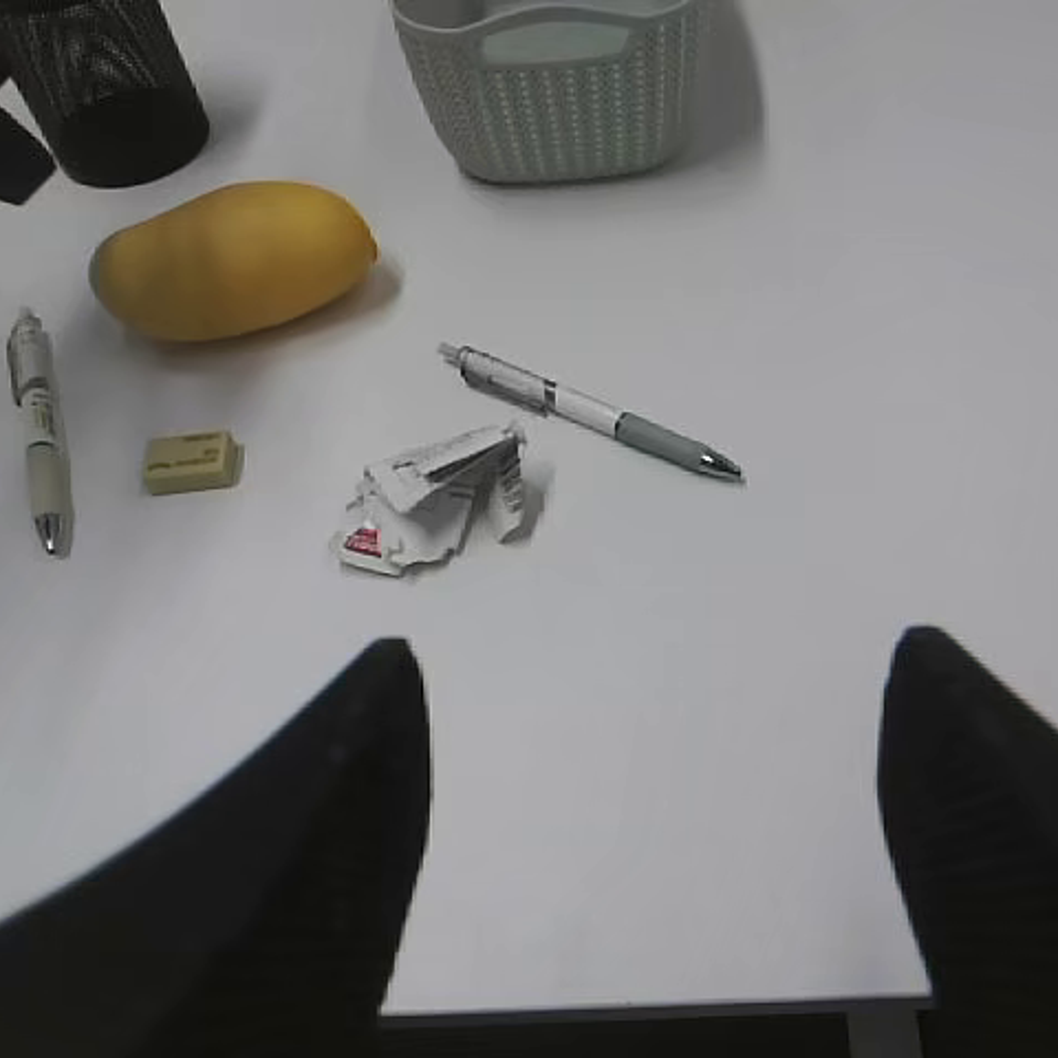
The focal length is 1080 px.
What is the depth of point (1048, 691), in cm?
36.3
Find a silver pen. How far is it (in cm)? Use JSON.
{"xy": [494, 375], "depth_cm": 45.2}
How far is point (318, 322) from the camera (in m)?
0.49
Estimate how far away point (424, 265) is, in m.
0.51
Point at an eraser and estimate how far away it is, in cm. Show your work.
Position in the image: (190, 461)
Opposite edges: (189, 434), (195, 491)
Size in the image = √((195 - 189)² + (491 - 434)²) = 57 px
Actual size ≈ 2.3 cm
Depth = focal length × actual size / size in the image = 1080 × 2.3 / 57 = 43.6 cm
